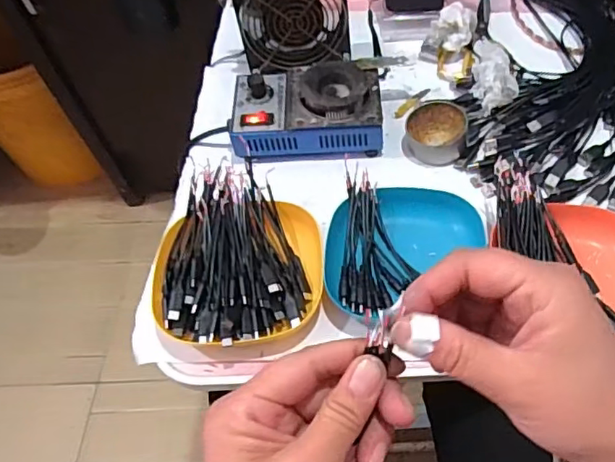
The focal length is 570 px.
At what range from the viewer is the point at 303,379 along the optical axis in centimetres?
25.2

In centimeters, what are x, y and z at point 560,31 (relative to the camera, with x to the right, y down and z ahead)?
(31.6, -24.7, 67.2)

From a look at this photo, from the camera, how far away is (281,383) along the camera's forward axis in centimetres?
25.0

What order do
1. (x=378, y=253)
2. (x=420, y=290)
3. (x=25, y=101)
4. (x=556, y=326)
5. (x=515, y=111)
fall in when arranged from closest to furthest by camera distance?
(x=556, y=326) < (x=420, y=290) < (x=378, y=253) < (x=515, y=111) < (x=25, y=101)

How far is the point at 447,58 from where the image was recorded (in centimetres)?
66.6

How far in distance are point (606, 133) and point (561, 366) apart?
0.443 metres

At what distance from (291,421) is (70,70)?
925mm

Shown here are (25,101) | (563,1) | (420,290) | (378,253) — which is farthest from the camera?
(25,101)

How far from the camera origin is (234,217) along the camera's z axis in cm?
52.1

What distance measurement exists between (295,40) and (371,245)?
273 millimetres

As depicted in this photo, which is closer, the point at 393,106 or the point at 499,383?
the point at 499,383

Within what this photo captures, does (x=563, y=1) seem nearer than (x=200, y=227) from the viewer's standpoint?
No

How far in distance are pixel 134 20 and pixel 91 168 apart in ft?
1.735

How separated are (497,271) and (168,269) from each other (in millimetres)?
329

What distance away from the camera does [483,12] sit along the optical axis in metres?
0.717

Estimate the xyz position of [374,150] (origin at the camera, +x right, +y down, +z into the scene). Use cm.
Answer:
(7.3, -8.0, 57.9)

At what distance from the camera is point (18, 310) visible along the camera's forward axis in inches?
45.88

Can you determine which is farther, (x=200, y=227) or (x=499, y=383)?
(x=200, y=227)

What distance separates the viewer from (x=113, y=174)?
121.8 centimetres

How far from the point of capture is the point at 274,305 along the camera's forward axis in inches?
18.78

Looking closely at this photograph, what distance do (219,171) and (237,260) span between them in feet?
0.298

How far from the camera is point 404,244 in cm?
51.7

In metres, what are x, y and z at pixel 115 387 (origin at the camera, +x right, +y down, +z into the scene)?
(-0.317, 0.274, 1.050)
